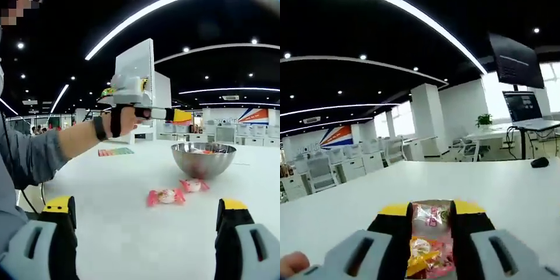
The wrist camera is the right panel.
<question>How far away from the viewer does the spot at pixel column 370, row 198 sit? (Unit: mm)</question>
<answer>Roughly 511 mm</answer>
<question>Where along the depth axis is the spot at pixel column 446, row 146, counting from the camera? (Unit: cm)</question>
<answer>Roughly 463.1 cm</answer>
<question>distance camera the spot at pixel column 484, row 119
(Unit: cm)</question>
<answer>Roughly 252.4 cm</answer>
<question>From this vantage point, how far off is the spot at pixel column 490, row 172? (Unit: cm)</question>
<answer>Roughly 53.3 cm</answer>
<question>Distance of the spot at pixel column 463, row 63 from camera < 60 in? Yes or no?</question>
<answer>No</answer>
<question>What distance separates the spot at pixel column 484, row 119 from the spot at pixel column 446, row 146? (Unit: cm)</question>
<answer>Roughly 224.7 cm</answer>
